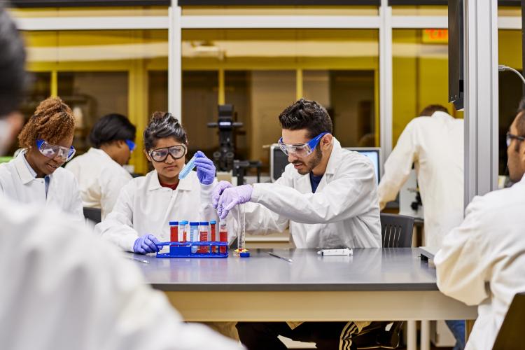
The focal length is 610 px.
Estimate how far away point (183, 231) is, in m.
2.479
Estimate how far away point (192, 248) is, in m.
2.436
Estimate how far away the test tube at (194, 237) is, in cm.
247.5
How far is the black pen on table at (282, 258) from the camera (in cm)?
236.3
